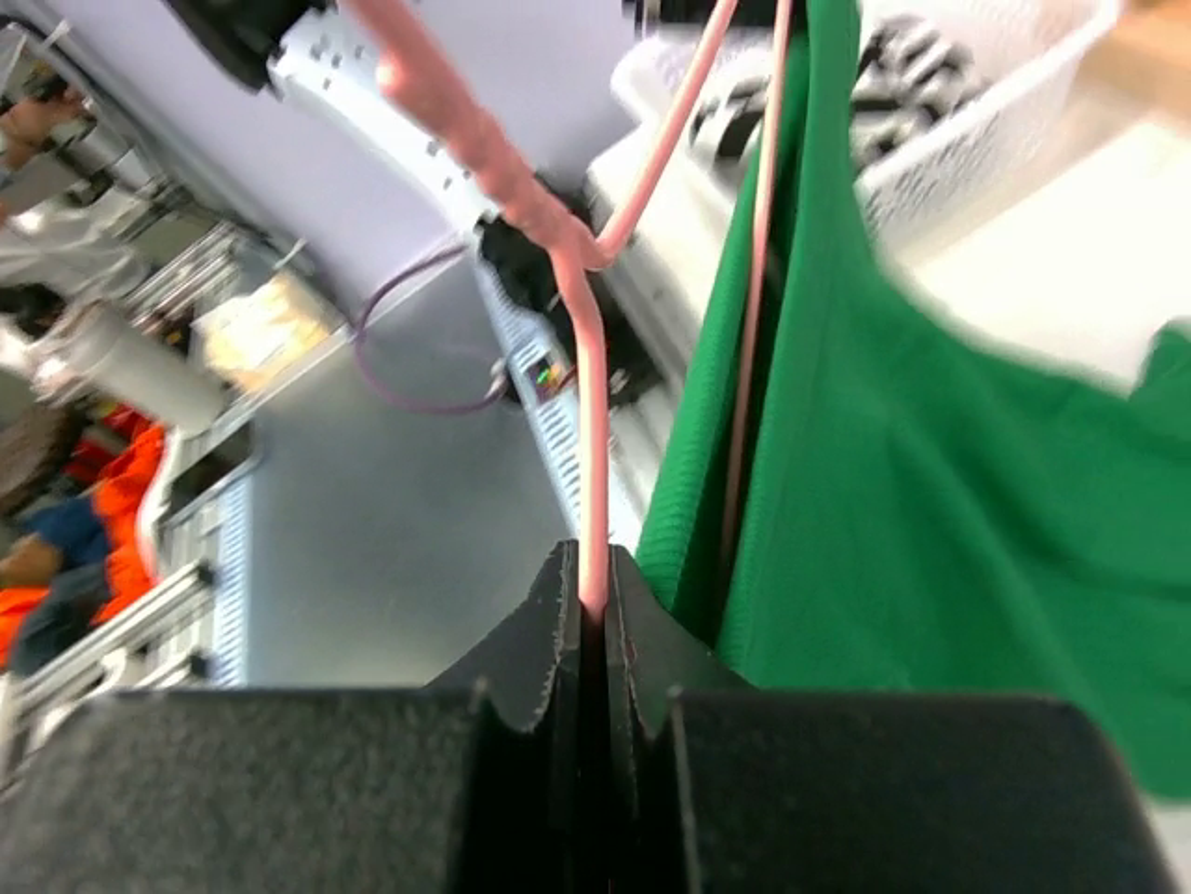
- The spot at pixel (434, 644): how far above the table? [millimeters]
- About 0 mm.
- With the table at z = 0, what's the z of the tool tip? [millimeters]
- About 302 mm.
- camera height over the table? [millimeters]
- About 420 mm.
